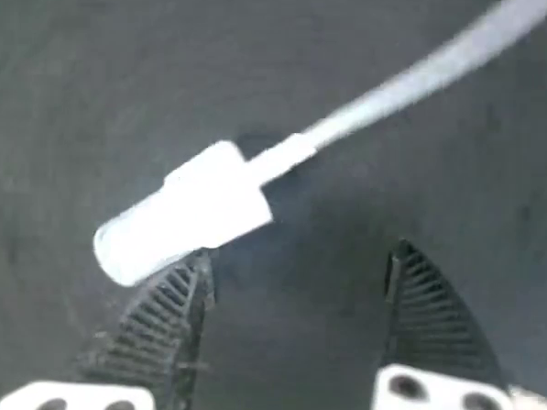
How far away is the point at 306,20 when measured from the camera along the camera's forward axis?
0.332 ft

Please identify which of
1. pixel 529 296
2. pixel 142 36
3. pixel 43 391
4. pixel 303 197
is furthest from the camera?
pixel 529 296

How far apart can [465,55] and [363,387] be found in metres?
0.11

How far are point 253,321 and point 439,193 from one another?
69 millimetres

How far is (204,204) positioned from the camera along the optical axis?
0.352ft

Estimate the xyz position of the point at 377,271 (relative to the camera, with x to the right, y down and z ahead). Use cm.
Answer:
(3.3, 2.1, 13.2)

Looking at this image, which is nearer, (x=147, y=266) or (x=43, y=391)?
(x=43, y=391)

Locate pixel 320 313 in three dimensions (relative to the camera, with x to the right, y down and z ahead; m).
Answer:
(0.015, 0.035, 0.135)

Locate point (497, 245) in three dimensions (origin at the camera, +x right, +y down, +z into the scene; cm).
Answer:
(7.1, 1.3, 13.5)

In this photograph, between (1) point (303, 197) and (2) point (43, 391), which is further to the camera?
(1) point (303, 197)

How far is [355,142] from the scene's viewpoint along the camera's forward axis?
11.5 centimetres

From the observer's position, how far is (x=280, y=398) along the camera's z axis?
0.15 meters

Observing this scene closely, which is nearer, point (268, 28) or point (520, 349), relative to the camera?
point (268, 28)

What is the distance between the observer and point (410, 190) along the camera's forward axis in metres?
0.12

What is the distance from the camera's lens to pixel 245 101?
0.11m

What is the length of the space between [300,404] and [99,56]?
12.8 cm

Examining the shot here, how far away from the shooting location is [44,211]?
110 mm

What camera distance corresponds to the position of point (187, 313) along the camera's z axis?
9.7 cm

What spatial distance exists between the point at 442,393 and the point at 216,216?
0.208ft

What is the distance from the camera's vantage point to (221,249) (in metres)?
0.12

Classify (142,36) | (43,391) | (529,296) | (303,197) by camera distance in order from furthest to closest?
(529,296), (303,197), (142,36), (43,391)

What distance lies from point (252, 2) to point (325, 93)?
28 millimetres
